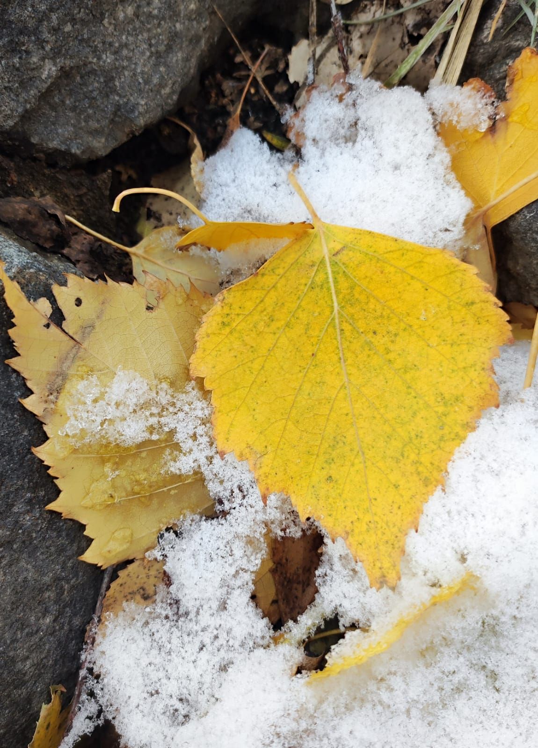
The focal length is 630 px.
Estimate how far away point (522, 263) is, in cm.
10.7
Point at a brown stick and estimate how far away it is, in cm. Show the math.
Location: (87, 649)
Opposite edges: (63, 737), (108, 566)
Size in pixels = sqrt((108 - 63)^2 + (737 - 566)^2) = 177 px
Physical size: about 3.1 cm
Distance = focal length * physical size / size in pixels = 630 * 3.1 / 177 = 11.0 cm
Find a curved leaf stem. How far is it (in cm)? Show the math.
Location: (158, 192)
Opposite edges: (119, 192), (209, 219)
Size in pixels = sqrt((209 - 119)^2 + (219 - 192)^2) = 94 px
Physical size: about 1.4 cm
Distance = focal length * physical size / size in pixels = 630 * 1.4 / 94 = 9.4 cm
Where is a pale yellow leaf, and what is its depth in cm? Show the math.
Location: (390, 634)
Opposite edges: (313, 680), (474, 577)
Size in pixels = sqrt((474 - 313)^2 + (680 - 577)^2) = 191 px
Physical size: about 3.0 cm
Distance = focal length * physical size / size in pixels = 630 * 3.0 / 191 = 9.9 cm
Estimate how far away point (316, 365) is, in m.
0.095
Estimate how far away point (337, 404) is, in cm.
9.4
